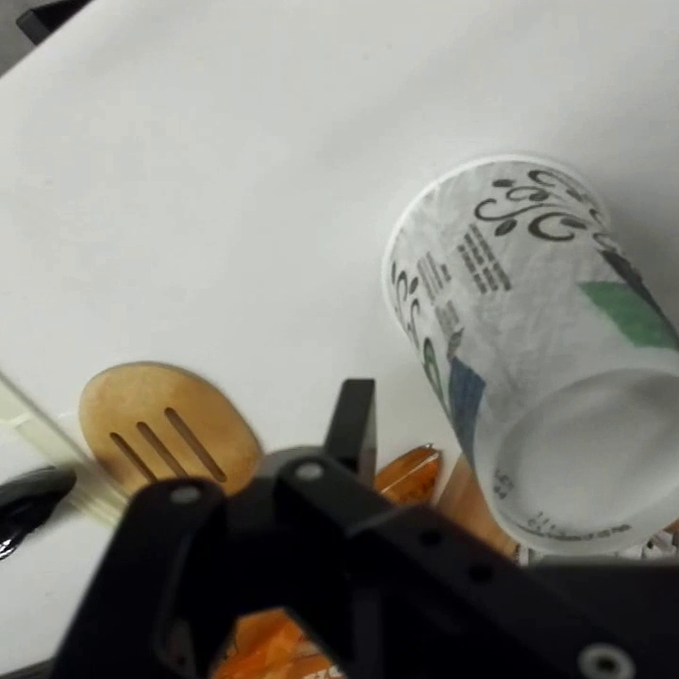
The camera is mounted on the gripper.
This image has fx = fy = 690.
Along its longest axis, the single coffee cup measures 13.3 cm.
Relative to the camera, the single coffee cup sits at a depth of 17.3 cm.
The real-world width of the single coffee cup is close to 6.4 cm.
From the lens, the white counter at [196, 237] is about 23.8 cm away.
